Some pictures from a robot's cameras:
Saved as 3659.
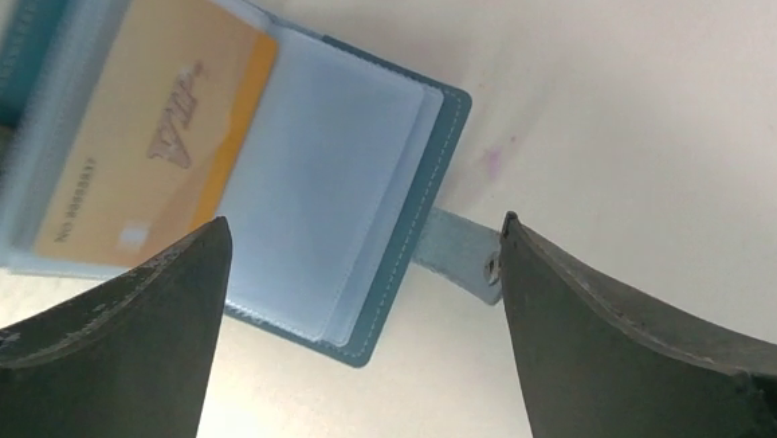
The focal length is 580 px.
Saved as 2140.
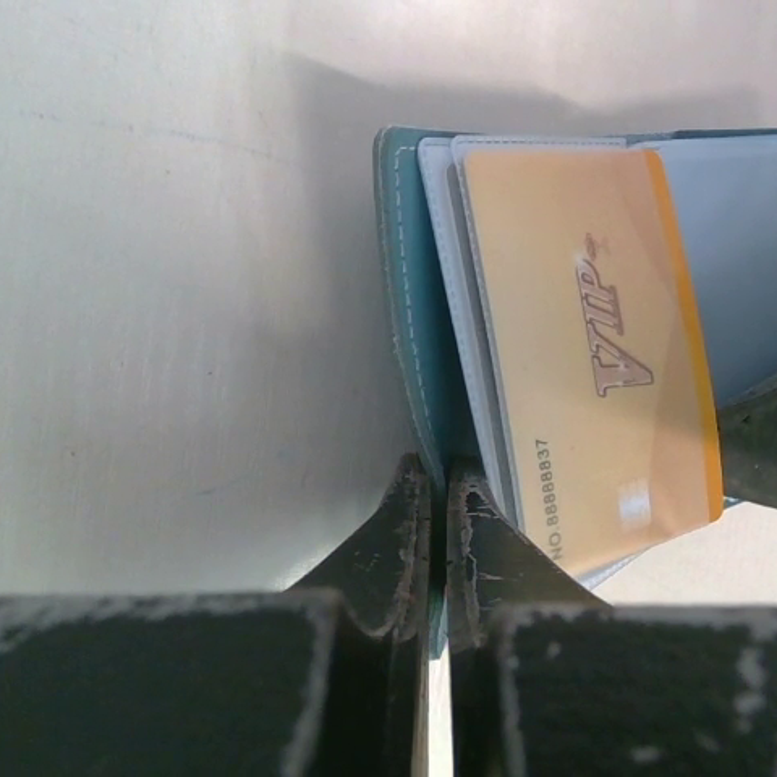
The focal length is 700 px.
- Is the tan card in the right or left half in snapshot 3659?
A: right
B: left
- B: left
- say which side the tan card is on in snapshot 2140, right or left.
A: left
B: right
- B: right
